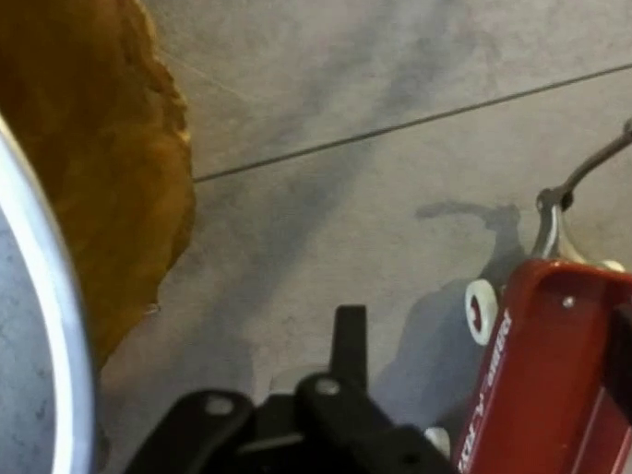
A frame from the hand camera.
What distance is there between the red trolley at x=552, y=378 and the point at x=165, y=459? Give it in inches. 5.4 in
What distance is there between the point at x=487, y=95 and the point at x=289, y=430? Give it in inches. 5.3 in
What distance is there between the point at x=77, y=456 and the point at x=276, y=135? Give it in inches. 4.4 in
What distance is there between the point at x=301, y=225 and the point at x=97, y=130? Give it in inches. 2.7 in
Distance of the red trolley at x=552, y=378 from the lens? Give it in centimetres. 20.2 cm
